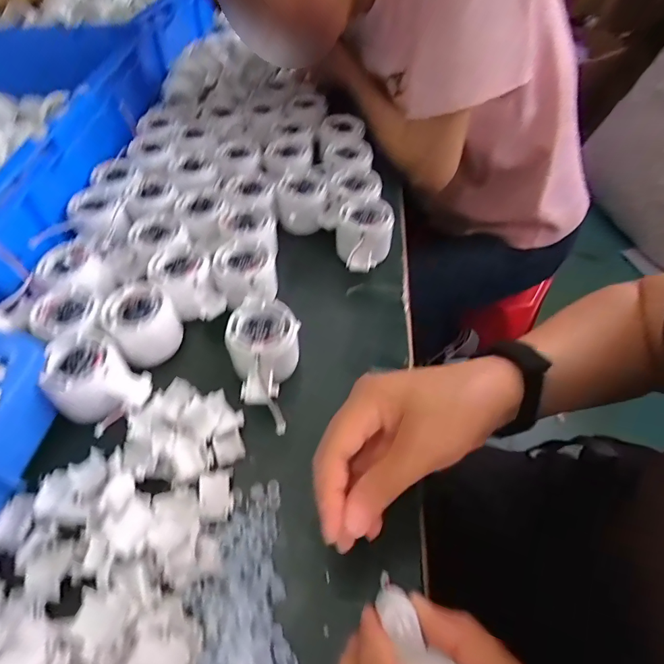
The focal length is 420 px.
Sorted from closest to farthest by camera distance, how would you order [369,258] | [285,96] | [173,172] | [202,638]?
[202,638], [369,258], [173,172], [285,96]

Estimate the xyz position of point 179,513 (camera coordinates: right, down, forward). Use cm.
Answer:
(-10.7, 12.8, 29.6)

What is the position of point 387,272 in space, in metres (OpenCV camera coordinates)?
(0.059, -0.063, 0.453)

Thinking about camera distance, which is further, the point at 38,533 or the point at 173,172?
the point at 173,172

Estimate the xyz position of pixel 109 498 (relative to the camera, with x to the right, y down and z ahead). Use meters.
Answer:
(-0.146, 0.109, 0.274)

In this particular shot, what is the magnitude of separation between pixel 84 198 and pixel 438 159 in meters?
0.44

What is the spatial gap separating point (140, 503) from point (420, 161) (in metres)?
0.53

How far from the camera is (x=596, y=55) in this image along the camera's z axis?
215.1 centimetres

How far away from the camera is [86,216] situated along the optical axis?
0.44 metres

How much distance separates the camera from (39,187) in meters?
0.40

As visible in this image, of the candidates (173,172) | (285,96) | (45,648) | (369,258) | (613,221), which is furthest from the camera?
(613,221)

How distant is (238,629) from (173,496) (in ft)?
0.32

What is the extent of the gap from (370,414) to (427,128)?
0.42 metres

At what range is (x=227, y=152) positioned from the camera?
20.52 inches

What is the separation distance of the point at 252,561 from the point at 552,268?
69.4cm

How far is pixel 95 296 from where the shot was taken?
14.63 inches

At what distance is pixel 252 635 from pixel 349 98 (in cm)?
64.8

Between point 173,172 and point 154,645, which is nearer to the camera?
point 154,645

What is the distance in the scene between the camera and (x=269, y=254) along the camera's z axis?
41.7cm

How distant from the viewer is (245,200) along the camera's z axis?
457mm

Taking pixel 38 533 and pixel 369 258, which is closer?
pixel 38 533

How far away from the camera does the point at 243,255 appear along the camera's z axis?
0.41 meters

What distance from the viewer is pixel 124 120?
0.55m
